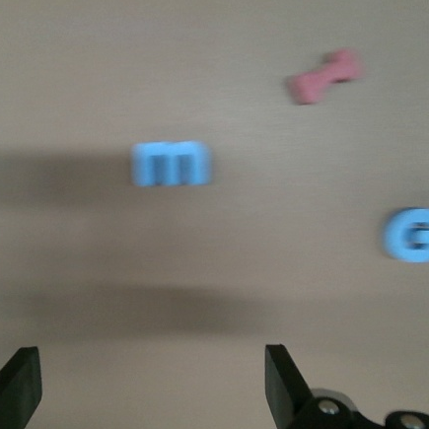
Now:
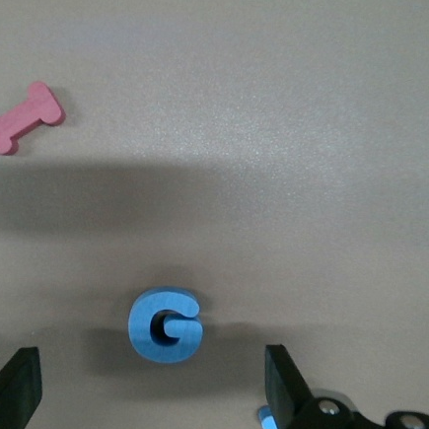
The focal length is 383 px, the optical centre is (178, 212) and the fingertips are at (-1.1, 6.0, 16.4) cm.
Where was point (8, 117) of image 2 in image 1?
[316, 76]
